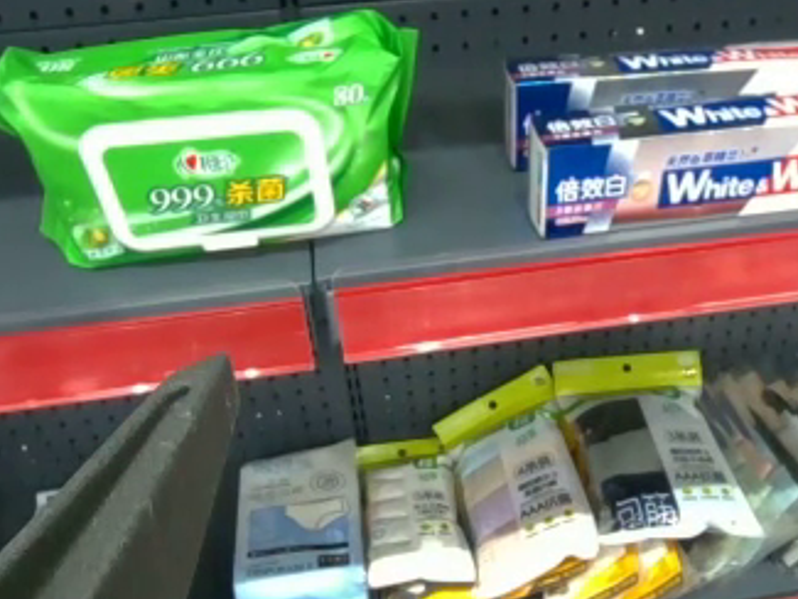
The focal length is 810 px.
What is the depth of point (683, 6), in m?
0.631
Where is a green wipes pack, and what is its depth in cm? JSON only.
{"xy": [200, 136], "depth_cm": 38.3}
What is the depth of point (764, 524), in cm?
70.3
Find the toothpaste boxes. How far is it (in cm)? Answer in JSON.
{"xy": [752, 177], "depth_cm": 43.3}
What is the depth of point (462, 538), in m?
0.742
